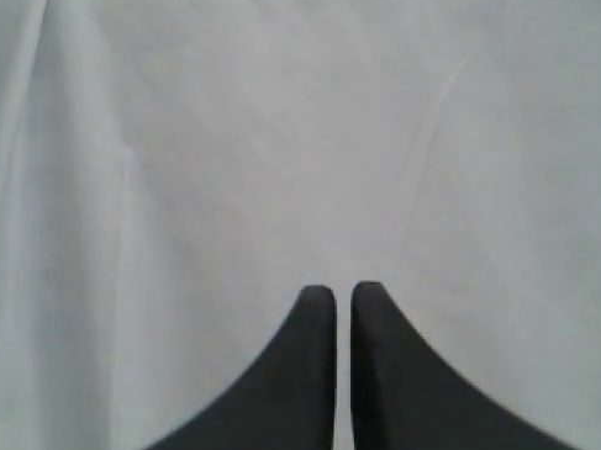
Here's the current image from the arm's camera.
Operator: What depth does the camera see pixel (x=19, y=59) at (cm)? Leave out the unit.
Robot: 83.0
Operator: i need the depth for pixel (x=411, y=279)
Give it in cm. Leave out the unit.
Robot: 68.8
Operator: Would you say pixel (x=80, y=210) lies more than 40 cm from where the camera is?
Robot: yep
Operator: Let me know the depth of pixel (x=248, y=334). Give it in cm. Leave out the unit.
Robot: 72.7
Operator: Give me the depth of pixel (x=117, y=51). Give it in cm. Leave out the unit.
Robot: 80.5
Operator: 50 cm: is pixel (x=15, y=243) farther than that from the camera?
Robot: yep
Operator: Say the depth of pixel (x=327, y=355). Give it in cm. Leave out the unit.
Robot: 9.4
